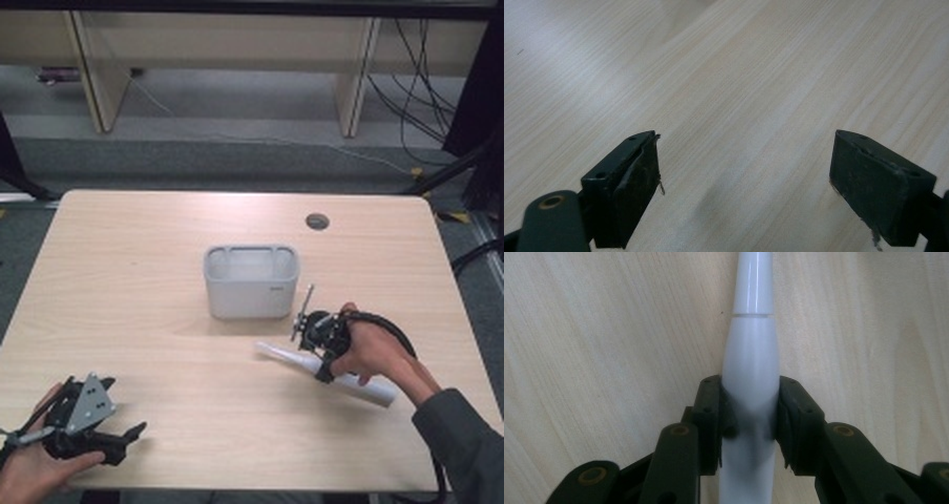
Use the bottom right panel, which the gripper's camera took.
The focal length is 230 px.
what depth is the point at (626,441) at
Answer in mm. Approximately 125 millimeters.
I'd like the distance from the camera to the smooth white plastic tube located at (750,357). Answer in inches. 3.2 inches from the camera.
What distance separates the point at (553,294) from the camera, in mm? It's 103 millimeters away.
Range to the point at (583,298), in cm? Depth: 10.4 centimeters.
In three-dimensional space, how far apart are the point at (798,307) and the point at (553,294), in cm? They're about 11.3 centimeters apart.
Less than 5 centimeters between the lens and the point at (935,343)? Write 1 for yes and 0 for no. 0
